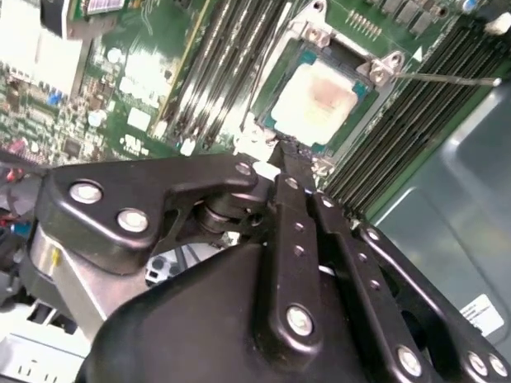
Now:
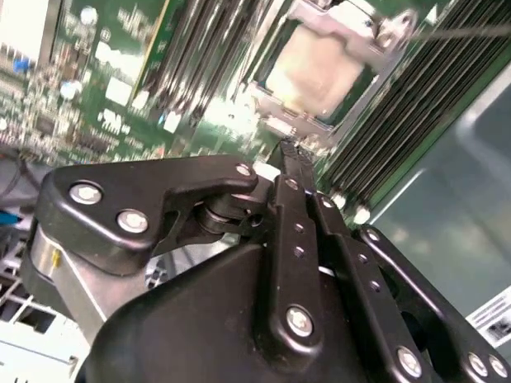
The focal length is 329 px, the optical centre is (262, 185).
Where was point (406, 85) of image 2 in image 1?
[396, 113]
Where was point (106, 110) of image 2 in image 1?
[127, 135]
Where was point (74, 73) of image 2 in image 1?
[100, 104]
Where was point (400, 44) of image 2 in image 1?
[390, 79]
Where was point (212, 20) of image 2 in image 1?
[224, 58]
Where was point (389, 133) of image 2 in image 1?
[381, 155]
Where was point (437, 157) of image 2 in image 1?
[425, 176]
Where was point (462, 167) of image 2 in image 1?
[446, 188]
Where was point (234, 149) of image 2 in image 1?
hidden
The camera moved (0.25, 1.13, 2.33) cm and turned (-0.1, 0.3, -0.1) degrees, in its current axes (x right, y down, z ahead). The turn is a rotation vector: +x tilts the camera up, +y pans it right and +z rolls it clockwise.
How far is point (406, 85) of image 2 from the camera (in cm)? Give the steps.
Match in image 1: (396, 113)
Lens distortion: small
Corrected for the turn = (396, 113) rotated by (0.1, -0.3, 0.1) degrees = (394, 113)
Parallax in y = 113 − 85 = 28 px
Pixels from centre = 113 − 185 = -72 px
Depth = (focal length × move down − pixels from centre × move ahead) ÷ parallax = (329 × 1.13 − (-72) × 2.33) ÷ 28 = (371.77 − (-167.76)) ÷ 28 = 539.53 ÷ 28 = 19.3 cm
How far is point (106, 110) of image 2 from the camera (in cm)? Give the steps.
Match in image 1: (127, 135)
Lens distortion: small
Corrected for the turn = (127, 135) rotated by (0.1, -0.3, 0.1) degrees = (125, 134)
Parallax in y = 134 − 110 = 24 px
Pixels from centre = 134 − 185 = -51 px
Depth = (focal length × move down − pixels from centre × move ahead) ÷ parallax = (329 × 1.13 − (-51) × 2.33) ÷ 24 = (371.77 − (-118.83)) ÷ 24 = 490.6 ÷ 24 = 20.4 cm
